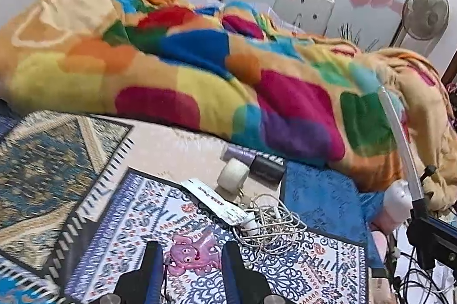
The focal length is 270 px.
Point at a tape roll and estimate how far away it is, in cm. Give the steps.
Position in the image: (233, 174)
Endpoints: (225, 190), (240, 161)
Size in the image = √((240 − 225)² + (190 − 161)²) = 33 px
Physical size ≈ 3.8 cm
Depth = focal length × physical size ÷ size in the image = 270 × 3.8 ÷ 33 = 31.1 cm
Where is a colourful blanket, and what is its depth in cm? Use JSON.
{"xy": [95, 46], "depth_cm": 44.5}
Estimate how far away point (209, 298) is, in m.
0.25
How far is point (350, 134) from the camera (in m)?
0.42
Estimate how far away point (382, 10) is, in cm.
142.8
